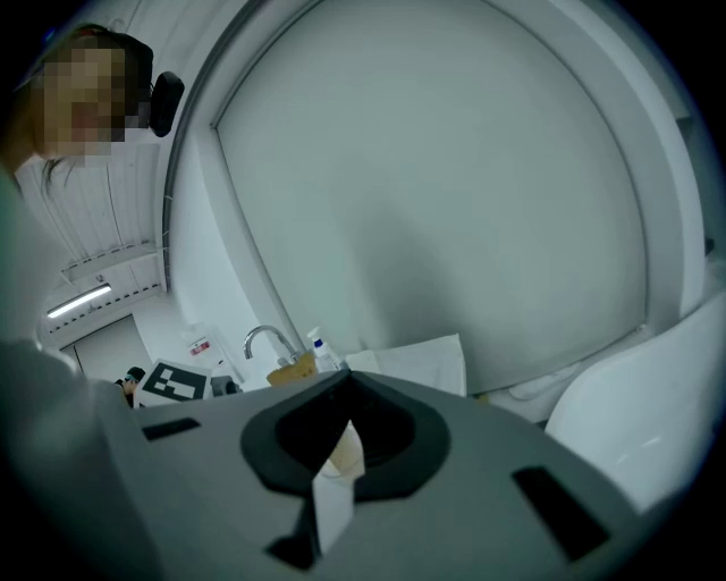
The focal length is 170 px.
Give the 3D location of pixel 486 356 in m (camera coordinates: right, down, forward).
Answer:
(0.400, 0.215, 0.453)

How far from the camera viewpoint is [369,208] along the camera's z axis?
0.49 metres

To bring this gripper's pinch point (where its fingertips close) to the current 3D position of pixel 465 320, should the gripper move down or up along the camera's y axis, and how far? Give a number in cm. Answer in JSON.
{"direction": "down", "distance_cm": 4.0}

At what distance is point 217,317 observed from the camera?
1057 mm

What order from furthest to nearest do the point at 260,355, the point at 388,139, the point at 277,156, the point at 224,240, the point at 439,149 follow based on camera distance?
1. the point at 260,355
2. the point at 224,240
3. the point at 277,156
4. the point at 388,139
5. the point at 439,149

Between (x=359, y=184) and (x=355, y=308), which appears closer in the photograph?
(x=359, y=184)

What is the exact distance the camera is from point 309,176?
539 mm

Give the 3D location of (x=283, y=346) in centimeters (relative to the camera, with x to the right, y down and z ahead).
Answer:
(-37.2, 27.6, 76.1)

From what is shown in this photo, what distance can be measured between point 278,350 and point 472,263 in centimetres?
84.2

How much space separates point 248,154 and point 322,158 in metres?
0.52

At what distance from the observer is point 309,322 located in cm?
77.4

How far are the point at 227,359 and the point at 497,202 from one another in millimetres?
1993

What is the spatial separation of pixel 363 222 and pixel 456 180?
28.7 centimetres

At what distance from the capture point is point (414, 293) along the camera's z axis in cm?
50.5

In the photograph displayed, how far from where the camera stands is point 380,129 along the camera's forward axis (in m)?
0.39

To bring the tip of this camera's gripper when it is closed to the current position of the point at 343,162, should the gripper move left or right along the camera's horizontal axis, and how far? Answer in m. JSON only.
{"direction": "left", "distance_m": 0.048}

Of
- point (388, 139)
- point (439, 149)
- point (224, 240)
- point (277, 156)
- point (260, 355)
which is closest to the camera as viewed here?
point (439, 149)

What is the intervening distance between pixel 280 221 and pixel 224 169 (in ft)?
2.12

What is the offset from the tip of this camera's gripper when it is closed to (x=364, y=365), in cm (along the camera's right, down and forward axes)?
(1.8, 14.7, 31.8)

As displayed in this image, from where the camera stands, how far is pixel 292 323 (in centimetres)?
84.7

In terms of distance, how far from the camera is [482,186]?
33.5 cm

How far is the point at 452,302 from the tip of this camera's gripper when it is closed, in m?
0.45

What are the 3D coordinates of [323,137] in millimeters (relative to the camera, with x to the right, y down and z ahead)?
(-125, -518, 466)

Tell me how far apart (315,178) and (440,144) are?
1.349 ft

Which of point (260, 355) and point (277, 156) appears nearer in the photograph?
point (277, 156)

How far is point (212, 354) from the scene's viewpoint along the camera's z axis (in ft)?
3.82

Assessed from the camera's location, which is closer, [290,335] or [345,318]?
[345,318]
